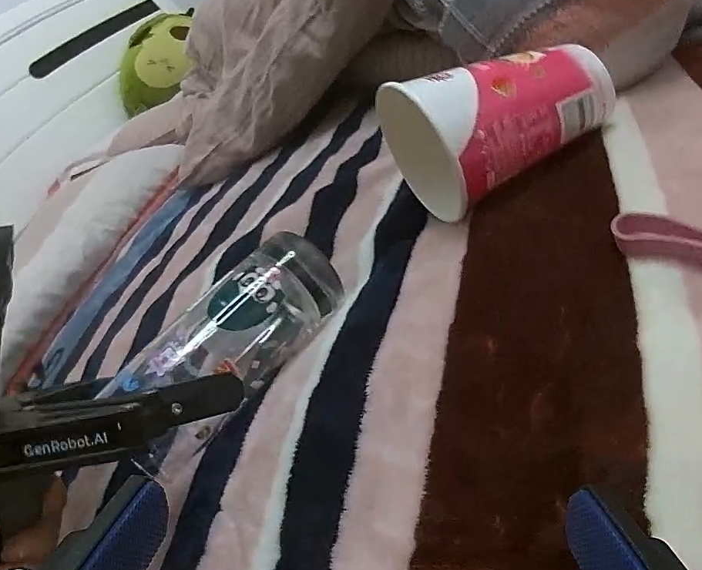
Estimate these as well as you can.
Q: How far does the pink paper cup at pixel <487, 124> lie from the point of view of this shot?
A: 21.0 centimeters.
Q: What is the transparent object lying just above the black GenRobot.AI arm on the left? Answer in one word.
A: Bottle
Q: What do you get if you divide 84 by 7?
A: Dividing 84 by 7 gives 12.
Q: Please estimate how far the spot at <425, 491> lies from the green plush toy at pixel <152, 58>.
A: They're about 122.2 centimeters apart.
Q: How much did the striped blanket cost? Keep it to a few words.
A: I can't tell its price.
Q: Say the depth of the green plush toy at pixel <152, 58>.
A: About 103.3 centimeters.
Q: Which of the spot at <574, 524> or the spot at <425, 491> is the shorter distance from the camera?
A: I'd say the spot at <574, 524>.
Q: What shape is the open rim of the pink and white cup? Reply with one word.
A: Round
